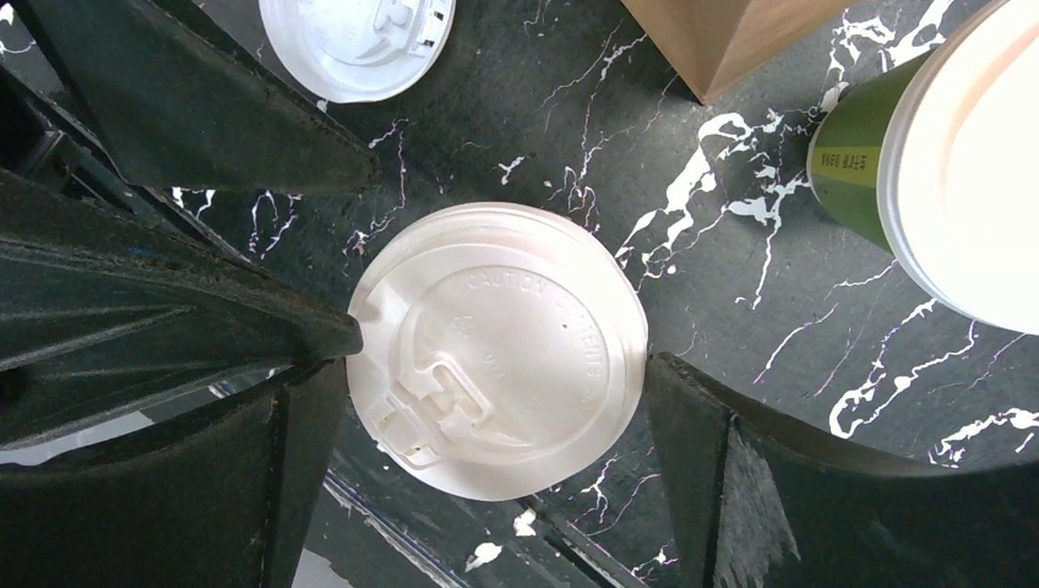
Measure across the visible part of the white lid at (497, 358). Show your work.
True span ≈ 8.5 cm
Endpoints: (497, 203), (497, 499)
Span in pixels = 499 - 203 = 296 px
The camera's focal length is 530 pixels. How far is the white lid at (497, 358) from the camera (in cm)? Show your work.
Depth = focal length × true span / span in pixels = 530 × 8.5 / 296 = 15.2 cm
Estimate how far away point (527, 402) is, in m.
0.148
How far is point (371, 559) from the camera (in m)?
0.332
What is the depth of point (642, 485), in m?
0.290
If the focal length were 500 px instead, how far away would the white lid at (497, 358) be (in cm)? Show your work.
Depth = focal length × true span / span in pixels = 500 × 8.5 / 296 = 14.4 cm
